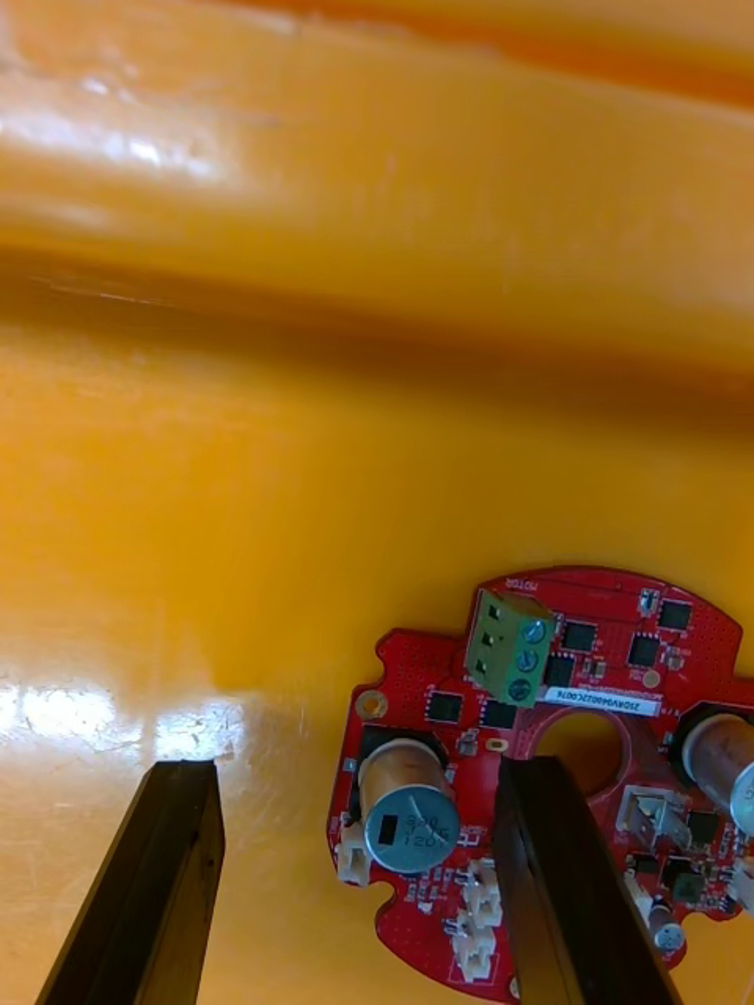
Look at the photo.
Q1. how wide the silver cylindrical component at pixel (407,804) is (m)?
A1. ~0.015 m

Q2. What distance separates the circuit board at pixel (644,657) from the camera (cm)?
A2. ~11.7 cm

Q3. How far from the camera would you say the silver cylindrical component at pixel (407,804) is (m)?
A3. ~0.100 m

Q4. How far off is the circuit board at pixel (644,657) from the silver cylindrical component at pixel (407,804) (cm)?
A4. ~5.3 cm

